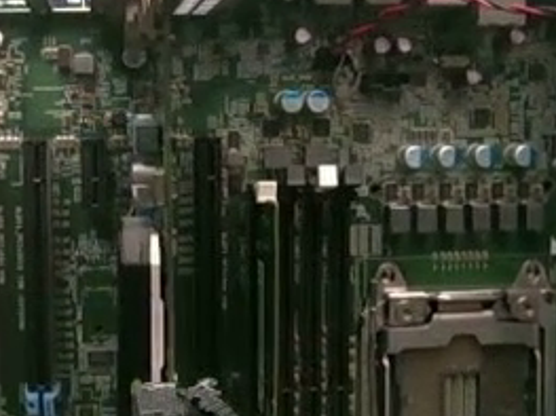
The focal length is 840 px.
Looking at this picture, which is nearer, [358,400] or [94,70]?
[94,70]

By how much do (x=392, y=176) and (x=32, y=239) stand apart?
0.134 m

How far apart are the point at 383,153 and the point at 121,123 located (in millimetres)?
97

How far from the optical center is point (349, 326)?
318 mm

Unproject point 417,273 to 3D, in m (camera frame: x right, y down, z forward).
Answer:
(0.051, 0.024, 0.324)

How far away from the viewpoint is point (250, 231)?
305 mm

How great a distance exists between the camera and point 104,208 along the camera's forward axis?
11.64 inches

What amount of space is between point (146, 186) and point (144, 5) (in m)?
0.051

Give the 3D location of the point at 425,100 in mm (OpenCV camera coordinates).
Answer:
(54, -40, 318)

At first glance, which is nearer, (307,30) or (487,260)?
(307,30)

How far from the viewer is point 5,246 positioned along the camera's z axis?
0.289m

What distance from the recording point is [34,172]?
0.284 metres

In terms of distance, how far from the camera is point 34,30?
285 millimetres

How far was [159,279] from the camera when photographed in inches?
8.94

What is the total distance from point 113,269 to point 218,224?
1.64 inches

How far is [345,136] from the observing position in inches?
12.31

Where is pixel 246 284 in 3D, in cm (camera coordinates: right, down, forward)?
(-1.2, 2.7, 30.8)

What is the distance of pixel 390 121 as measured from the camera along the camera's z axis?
0.316 metres

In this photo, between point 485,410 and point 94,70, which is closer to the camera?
point 94,70

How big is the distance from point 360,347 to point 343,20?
0.120 metres

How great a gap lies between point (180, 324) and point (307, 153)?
77 millimetres
